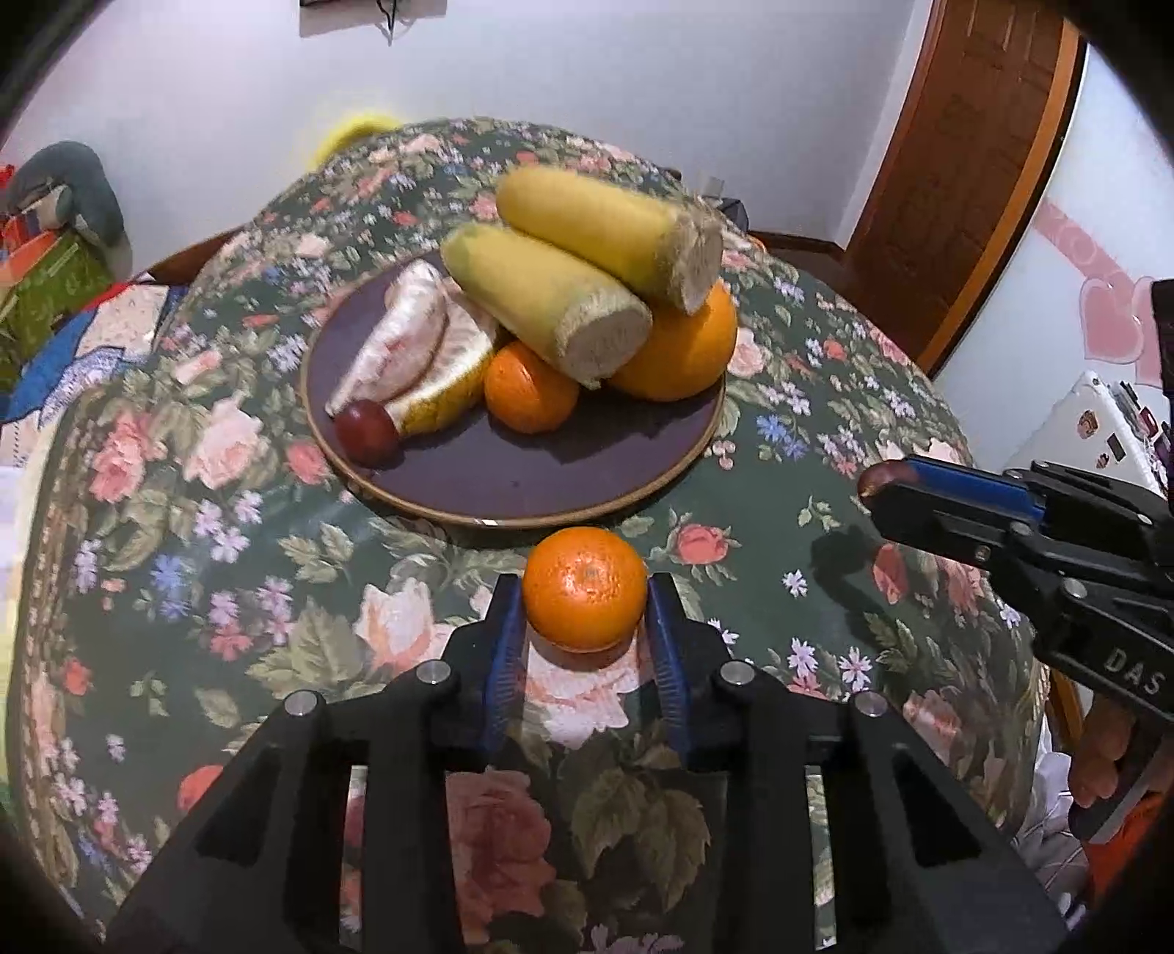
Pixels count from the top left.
toward the purple plate at column 513, row 478, the camera-relative depth direction for the dimpled tangerine: farther
In this photo, the way the dark floral cloth at column 221, row 528 must go, left or right, to reach the dimpled tangerine is right.
Vertical direction of the dark red fruit at column 367, row 440 from the dimpled tangerine in the frame: up
The position of the dark floral cloth at column 221, row 528, relative to the purple plate at column 513, row 478 in the camera's left/right, up/down and forward/back directions, is 4.5 inches left, 0.8 inches down and 1.4 inches back.
In the frame, the dimpled tangerine relative to the dark red fruit at column 367, row 440 is on the right.
